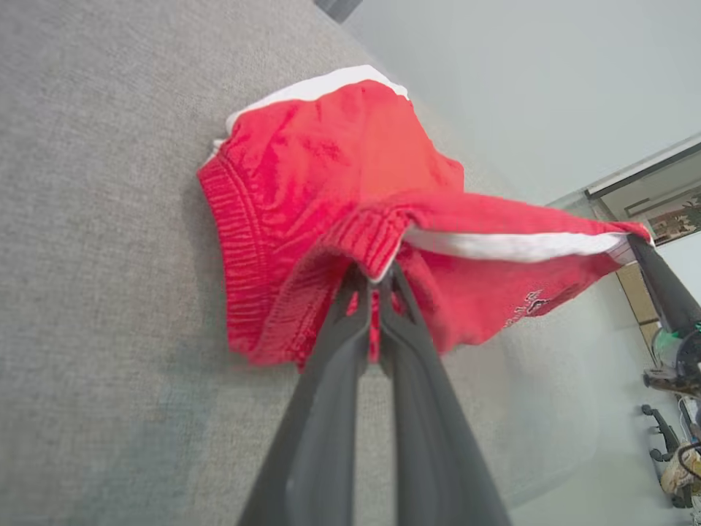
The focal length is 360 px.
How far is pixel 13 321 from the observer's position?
120 mm

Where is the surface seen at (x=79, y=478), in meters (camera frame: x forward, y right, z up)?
(0.124, -0.094, -0.075)

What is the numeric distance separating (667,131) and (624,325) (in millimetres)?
2181

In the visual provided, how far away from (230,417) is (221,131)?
0.149 m

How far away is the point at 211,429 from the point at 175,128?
146mm

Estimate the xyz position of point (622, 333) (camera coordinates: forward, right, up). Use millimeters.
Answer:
(2435, 1942, -504)

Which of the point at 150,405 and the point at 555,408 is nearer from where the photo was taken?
the point at 150,405

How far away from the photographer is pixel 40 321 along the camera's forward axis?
0.411 ft

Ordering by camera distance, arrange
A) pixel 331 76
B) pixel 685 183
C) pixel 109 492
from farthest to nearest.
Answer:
pixel 685 183 > pixel 331 76 > pixel 109 492

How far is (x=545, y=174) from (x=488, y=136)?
31.1 cm

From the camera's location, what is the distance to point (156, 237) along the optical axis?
15.8 centimetres

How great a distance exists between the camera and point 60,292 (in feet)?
0.429

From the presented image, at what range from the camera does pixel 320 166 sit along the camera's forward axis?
211 mm

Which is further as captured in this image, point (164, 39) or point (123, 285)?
point (164, 39)

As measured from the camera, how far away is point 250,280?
0.171m

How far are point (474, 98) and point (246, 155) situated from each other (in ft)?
2.754

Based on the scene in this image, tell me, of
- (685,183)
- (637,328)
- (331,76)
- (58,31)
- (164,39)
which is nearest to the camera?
(58,31)

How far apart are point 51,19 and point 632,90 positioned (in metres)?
1.155

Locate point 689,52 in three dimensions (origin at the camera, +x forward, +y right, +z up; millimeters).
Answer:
(754, 803, 499)

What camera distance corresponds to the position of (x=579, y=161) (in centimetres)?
107.9

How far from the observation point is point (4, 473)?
0.366 feet

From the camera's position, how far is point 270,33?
264 mm

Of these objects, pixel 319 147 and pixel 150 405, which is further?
pixel 319 147
